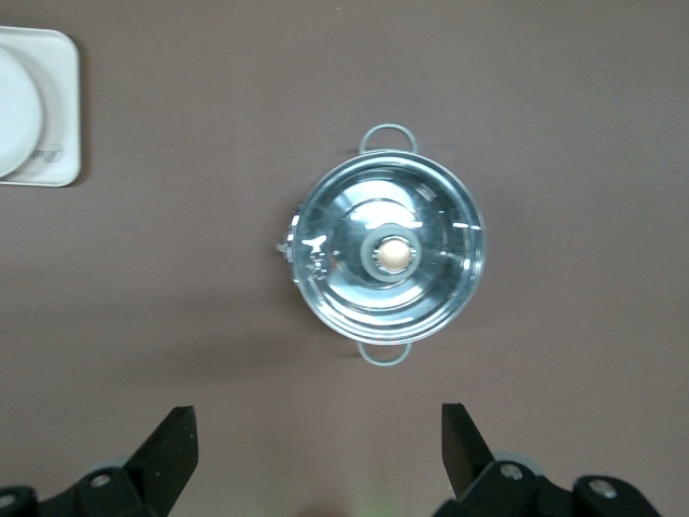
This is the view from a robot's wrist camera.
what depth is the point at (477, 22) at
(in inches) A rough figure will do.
It's about 24 in away.

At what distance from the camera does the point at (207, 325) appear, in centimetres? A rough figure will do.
Approximately 65 cm.

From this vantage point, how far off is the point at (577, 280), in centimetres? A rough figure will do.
Close to 66 cm.

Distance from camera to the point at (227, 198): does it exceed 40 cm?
Yes

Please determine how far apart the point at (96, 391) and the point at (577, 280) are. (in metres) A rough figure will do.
About 0.79 m apart.

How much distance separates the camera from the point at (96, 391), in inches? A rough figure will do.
Depth: 26 in.

